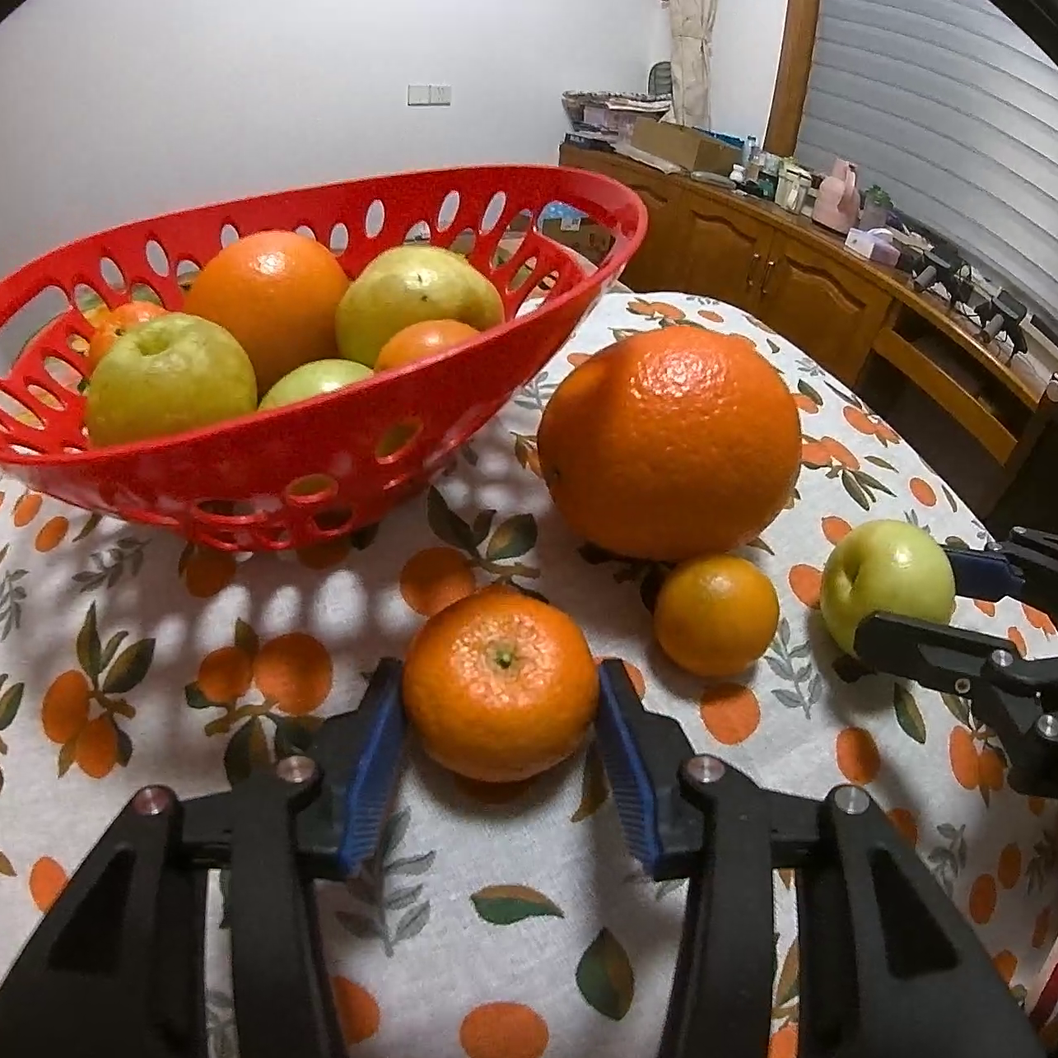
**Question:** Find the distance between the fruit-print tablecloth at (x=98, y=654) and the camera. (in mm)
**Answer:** Maybe 127 mm.

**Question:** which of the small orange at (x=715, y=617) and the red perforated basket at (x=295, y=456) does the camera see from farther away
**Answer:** The small orange is deeper.

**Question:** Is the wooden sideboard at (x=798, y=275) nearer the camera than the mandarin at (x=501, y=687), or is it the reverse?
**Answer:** Should be the mandarin.

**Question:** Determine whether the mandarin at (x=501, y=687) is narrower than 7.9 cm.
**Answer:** Yes.

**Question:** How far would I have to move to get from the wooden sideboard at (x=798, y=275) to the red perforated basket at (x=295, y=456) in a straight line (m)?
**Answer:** Straight line: 1.412 m.

